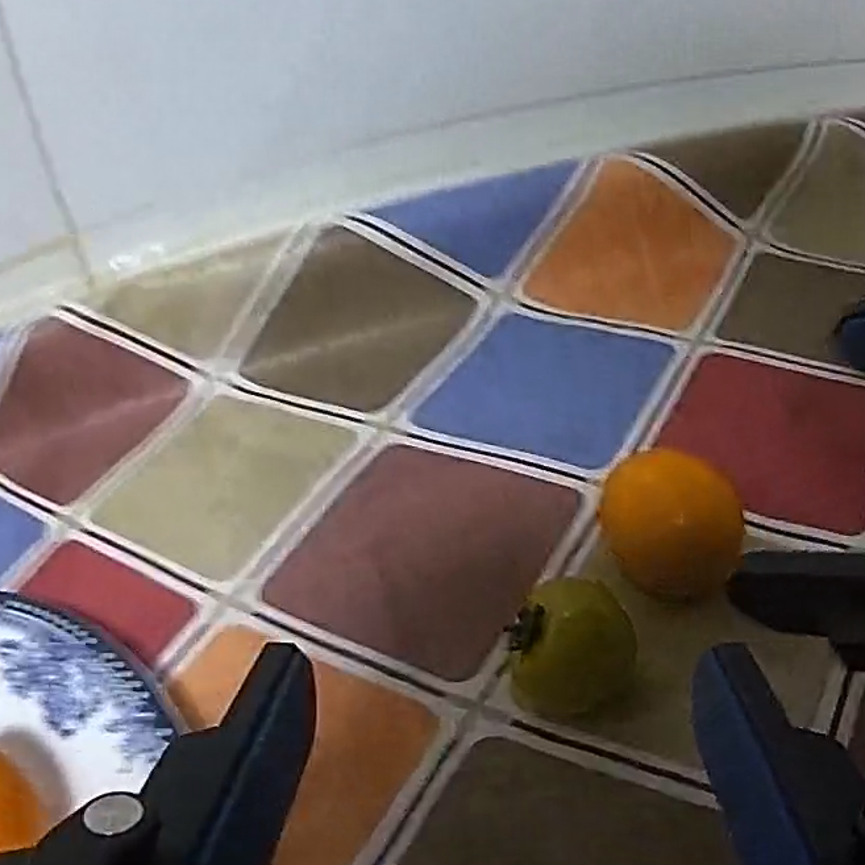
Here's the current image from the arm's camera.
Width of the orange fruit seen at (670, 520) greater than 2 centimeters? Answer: yes
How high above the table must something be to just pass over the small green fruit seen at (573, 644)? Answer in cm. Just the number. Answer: 2.4
